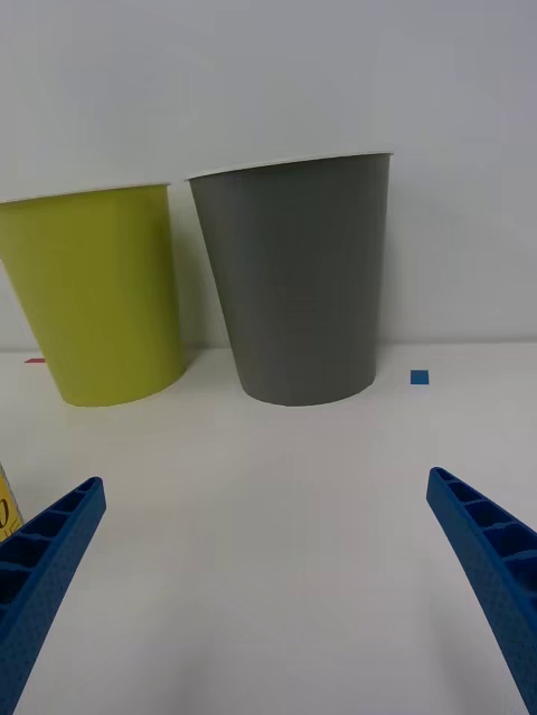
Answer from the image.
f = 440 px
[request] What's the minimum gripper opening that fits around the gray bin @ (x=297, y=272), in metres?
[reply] 0.162
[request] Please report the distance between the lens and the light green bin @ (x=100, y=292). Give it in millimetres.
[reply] 449
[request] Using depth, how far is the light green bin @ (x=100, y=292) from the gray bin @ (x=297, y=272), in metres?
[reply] 0.206
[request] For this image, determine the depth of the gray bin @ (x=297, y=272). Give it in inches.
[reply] 15.4
